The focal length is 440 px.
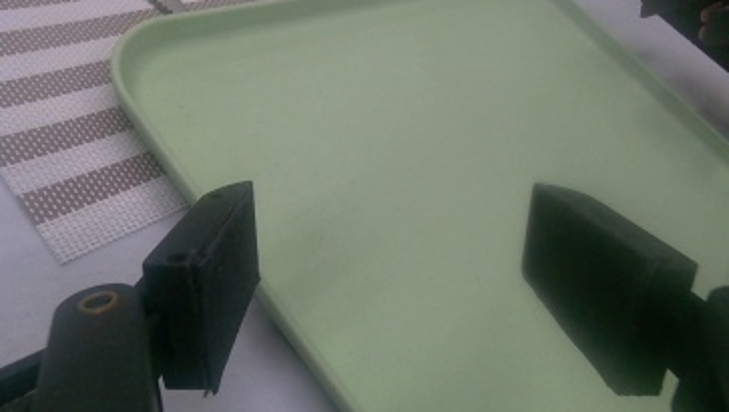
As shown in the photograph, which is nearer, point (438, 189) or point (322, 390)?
point (322, 390)

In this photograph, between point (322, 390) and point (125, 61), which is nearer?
point (322, 390)

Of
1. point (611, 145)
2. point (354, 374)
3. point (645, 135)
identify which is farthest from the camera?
point (645, 135)

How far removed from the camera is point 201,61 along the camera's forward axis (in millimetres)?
181

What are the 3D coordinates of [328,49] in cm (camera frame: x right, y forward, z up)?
(-1.8, 22.0, 8.0)

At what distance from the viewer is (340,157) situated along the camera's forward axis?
0.602ft

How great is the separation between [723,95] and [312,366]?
0.507 meters

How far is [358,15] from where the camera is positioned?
0.248 meters

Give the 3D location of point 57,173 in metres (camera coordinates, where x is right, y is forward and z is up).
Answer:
(-0.100, 0.136, 0.010)

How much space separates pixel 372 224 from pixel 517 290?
0.069 metres

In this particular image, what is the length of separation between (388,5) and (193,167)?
17.5 cm

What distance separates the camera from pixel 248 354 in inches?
5.17

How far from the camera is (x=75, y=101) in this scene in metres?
0.151

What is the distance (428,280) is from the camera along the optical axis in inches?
6.63

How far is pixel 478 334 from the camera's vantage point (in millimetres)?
165

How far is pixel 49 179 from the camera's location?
134mm

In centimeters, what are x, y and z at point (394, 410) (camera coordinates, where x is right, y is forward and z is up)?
(0.9, 13.4, -6.3)

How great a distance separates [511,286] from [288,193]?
10.1 centimetres

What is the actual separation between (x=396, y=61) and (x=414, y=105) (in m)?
0.032

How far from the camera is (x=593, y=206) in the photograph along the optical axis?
8.9 cm

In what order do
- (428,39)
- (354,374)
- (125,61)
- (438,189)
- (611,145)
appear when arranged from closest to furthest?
(354,374)
(125,61)
(438,189)
(428,39)
(611,145)

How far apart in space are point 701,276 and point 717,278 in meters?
0.014
